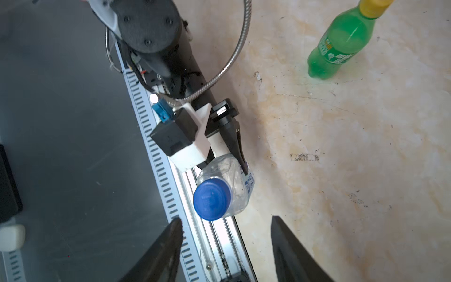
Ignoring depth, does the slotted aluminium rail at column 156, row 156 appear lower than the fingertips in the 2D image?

No.

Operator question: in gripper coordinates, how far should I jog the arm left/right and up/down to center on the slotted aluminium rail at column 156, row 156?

Left: 16.0 cm and down: 10.4 cm.

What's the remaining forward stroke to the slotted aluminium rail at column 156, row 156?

Roughly 23.6 cm.

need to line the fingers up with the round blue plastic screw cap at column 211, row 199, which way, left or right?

Left.

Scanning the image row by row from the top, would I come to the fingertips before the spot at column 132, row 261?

Yes.

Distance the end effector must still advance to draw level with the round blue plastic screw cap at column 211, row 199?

Roughly 3.7 cm.

